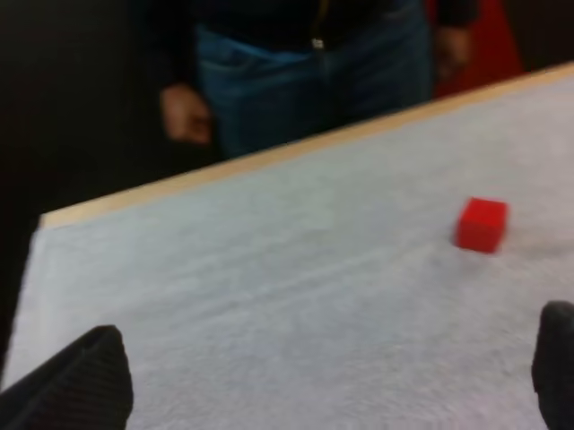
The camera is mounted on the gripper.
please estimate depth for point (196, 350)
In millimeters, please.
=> 471
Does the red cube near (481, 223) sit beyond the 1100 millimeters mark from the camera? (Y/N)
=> N.
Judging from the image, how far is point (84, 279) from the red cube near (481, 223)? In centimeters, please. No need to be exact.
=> 40
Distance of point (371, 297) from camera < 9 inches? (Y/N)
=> N.
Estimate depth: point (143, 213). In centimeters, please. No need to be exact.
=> 65
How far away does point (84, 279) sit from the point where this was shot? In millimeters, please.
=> 581
